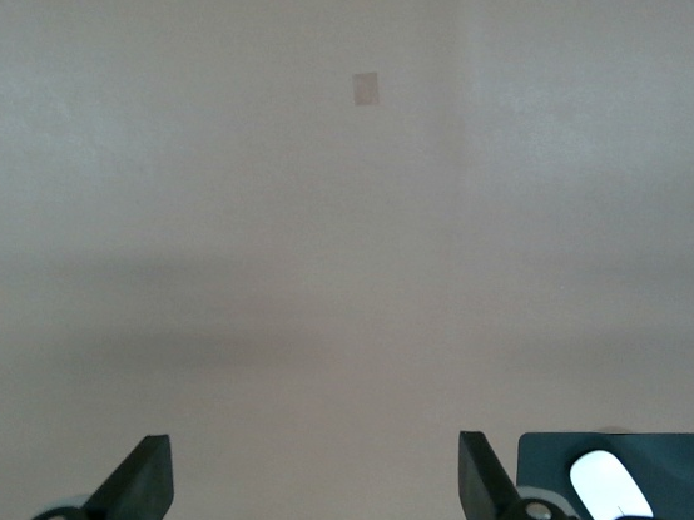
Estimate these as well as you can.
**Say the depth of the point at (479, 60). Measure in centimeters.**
46.4 centimetres

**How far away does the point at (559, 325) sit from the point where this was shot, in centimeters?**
50.1 centimetres

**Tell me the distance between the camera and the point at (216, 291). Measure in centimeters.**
49.6 centimetres

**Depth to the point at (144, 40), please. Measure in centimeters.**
46.1 centimetres

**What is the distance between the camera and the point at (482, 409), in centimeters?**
51.5 centimetres

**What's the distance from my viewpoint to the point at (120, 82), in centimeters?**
46.6 centimetres

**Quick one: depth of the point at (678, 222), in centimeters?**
48.6 centimetres

